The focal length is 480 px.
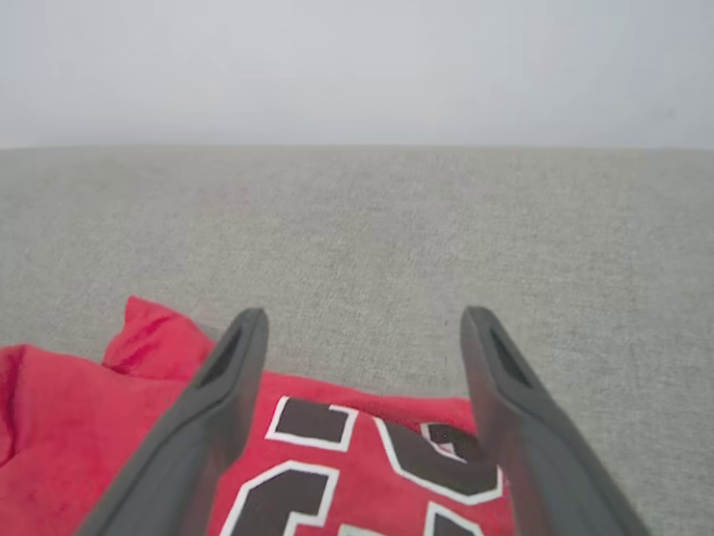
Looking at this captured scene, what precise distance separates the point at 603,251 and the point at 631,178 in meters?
0.086

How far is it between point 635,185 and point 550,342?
0.154 meters

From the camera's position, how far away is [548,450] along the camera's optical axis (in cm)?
7.5

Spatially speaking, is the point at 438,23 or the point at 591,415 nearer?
the point at 591,415

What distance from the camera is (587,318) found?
242 millimetres

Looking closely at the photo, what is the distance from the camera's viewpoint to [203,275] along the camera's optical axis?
0.302 m

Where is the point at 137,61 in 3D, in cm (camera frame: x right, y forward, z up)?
(-28.1, 59.4, 26.5)

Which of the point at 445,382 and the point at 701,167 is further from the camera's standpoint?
the point at 701,167

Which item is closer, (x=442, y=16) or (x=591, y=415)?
(x=591, y=415)

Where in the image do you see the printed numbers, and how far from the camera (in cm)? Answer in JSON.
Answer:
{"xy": [284, 506], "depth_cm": 15.4}

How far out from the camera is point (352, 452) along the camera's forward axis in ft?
0.539

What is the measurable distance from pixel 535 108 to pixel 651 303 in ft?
1.116

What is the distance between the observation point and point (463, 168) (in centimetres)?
36.0

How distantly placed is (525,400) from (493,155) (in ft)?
1.033

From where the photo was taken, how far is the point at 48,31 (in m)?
0.590

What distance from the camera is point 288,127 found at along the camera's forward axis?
2.009ft

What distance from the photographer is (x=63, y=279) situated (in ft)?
1.071

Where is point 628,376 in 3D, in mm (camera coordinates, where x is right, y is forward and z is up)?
(121, 217, -48)
